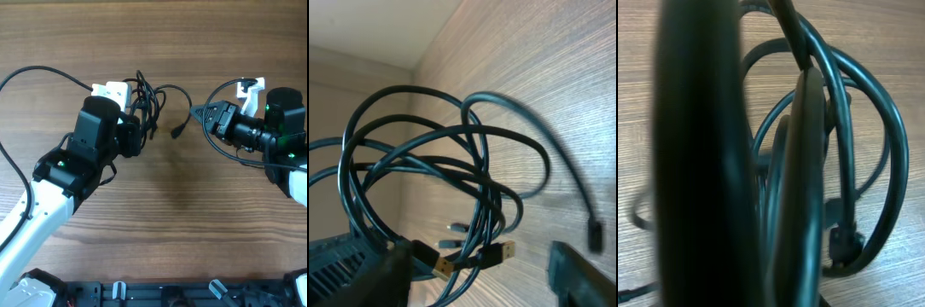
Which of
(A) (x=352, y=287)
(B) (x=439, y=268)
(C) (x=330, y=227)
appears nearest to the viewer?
(A) (x=352, y=287)

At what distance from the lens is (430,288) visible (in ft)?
1.90

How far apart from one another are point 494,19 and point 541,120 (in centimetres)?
22.2

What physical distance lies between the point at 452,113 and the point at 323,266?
1.356 ft

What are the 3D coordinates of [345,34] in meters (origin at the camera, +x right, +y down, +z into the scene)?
(-0.312, -0.319, 0.762)

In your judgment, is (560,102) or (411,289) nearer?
(560,102)

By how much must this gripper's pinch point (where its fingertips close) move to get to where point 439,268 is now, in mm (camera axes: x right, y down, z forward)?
(-21, 37, 80)

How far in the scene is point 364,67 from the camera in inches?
35.20

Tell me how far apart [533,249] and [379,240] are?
6.87 inches

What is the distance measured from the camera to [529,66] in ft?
1.10

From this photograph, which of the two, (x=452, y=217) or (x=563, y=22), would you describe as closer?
(x=563, y=22)

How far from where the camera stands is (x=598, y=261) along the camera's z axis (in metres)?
0.22

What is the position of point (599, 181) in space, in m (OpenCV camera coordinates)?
(0.117, 0.024, 0.227)

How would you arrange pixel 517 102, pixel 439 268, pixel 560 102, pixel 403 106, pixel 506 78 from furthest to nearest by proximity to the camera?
pixel 403 106 > pixel 506 78 > pixel 517 102 > pixel 560 102 > pixel 439 268

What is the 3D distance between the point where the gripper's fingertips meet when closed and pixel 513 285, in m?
0.26

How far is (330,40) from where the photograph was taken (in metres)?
0.80

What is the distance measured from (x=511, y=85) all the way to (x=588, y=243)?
22.3 cm

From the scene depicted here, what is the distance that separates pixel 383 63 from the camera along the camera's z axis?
0.91 metres

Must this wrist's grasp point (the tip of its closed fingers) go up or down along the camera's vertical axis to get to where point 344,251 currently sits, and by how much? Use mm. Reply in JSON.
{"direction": "down", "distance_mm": 31}

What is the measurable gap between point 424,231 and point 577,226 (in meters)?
0.47

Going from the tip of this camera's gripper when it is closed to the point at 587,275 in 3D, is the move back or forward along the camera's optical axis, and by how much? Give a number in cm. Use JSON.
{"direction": "back", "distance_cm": 3.0}

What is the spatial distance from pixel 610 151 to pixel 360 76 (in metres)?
0.84

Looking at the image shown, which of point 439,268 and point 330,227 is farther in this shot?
point 330,227

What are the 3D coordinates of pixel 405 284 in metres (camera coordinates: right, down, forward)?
(-0.018, 0.041, 0.088)

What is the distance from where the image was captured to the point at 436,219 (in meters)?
0.59

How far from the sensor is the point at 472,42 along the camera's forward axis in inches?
19.99

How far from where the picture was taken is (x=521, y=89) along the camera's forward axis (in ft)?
1.14
